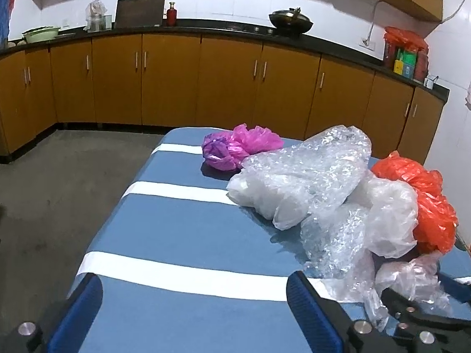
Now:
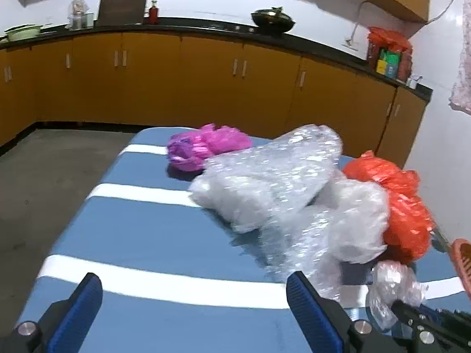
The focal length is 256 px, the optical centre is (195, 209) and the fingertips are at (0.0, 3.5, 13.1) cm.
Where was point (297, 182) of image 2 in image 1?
[334, 181]
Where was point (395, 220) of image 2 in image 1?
[423, 218]
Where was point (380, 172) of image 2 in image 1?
[407, 172]
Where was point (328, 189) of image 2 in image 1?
[360, 188]
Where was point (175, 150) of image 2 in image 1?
[211, 150]
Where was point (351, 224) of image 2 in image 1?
[386, 220]
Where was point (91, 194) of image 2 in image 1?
[127, 192]
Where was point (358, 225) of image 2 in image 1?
[392, 221]
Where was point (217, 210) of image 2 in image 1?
[255, 208]
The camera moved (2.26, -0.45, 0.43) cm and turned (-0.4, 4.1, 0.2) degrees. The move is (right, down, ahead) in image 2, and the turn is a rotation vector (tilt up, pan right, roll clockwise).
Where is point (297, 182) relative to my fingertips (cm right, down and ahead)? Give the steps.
Same point in image 1: (334, 181)
Lens distortion: too large to triangulate
Depth: about 23.0 cm
Right of the camera: about 9.7 cm
Down from the camera: about -2.6 cm
From the fingertips = (right, down, depth) - fingertips = (9.7, -2.6, 23.0) - (0.0, 3.5, 13.1) = (9.7, -6.1, 9.9) cm
Between the fingers? no
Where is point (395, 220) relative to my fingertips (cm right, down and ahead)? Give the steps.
Same point in image 1: (423, 218)
Lens distortion: too large to triangulate
Depth: about 19.1 cm
Right of the camera: about 19.3 cm
Down from the camera: about 1.1 cm
From the fingertips = (right, down, depth) - fingertips = (19.3, 1.1, 19.1) - (0.0, 3.5, 13.1) = (19.3, -2.4, 6.0) cm
Between the fingers? no
